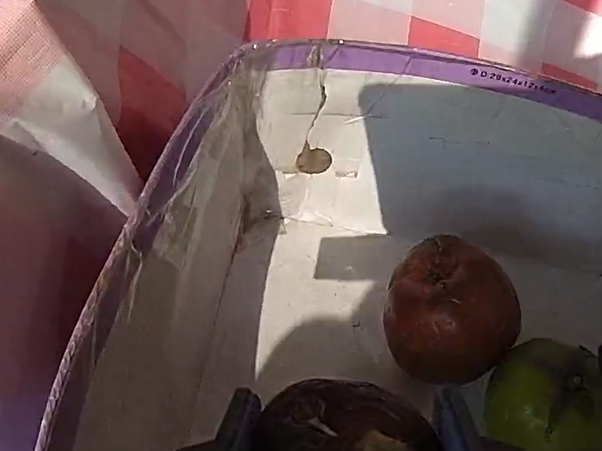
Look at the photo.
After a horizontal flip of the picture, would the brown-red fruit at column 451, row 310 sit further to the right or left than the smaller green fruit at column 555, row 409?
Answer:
Right.
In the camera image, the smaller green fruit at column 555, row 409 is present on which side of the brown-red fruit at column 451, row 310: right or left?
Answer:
Right.
